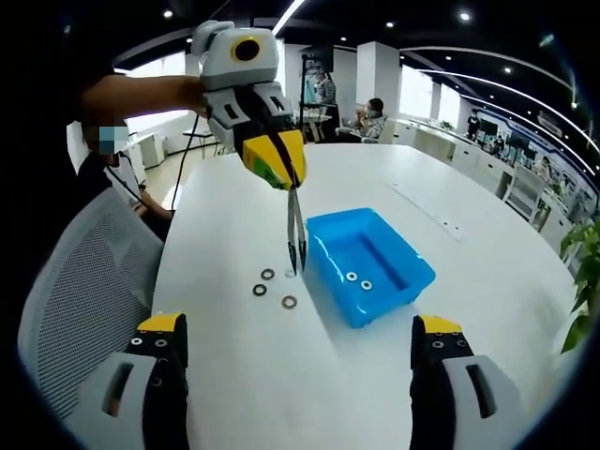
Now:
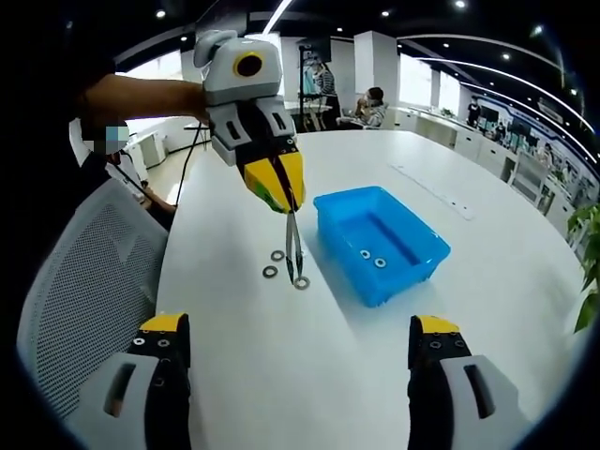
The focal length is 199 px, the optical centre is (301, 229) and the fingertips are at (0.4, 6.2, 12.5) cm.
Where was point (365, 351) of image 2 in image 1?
[347, 369]
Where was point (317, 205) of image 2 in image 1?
[307, 227]
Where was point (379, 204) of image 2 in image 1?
[369, 226]
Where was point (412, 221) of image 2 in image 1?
[401, 245]
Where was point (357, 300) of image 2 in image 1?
[342, 321]
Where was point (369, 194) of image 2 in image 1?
[361, 216]
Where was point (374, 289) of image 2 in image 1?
[358, 311]
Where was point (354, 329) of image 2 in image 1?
[338, 349]
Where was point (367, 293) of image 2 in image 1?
[352, 315]
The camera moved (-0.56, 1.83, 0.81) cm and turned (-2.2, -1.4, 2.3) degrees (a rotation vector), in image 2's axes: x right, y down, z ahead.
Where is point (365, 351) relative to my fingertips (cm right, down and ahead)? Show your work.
Same point in image 1: (347, 369)
Lens distortion: too large to triangulate
Estimated depth: about 16.3 cm
Right of the camera: about 6.4 cm
Down from the camera: about 12.1 cm
Offset = (right, down, depth) - fingertips = (6.4, 12.1, 16.3) - (0.4, 6.2, 12.5) = (6.0, 5.9, 3.8) cm
Would closing now pinch that exact spot? no
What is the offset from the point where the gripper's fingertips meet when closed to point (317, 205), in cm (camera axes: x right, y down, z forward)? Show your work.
Same point in image 1: (307, 227)
Lens distortion: small
Corrected for the turn = (307, 227) rotated by (2.2, 1.4, -2.3) degrees = (312, 219)
Parallax in y = 219 - 205 = 14 px
Pixels from centre = 219 - 229 = -10 px
Depth = (focal length * move down - pixels from centre * move ahead) / parallax = (199 * 1.83 - (-10) * 0.81) / 14 = (364.17 - (-8.1)) / 14 = 372.27 / 14 = 26.6 cm
Right of the camera = (x - centre x) * depth / focal length = (317 - 301) * 26.6 / 199 = 2.1 cm
Down from the camera = (y - centre y) * depth / focal length = (205 - 229) * 26.6 / 199 = -3.2 cm
Offset = (right, down, depth) - fingertips = (2.1, -3.2, 26.6) - (0.4, 6.2, 12.5) = (1.7, -9.4, 14.1) cm
Would closing now pinch that exact spot? no
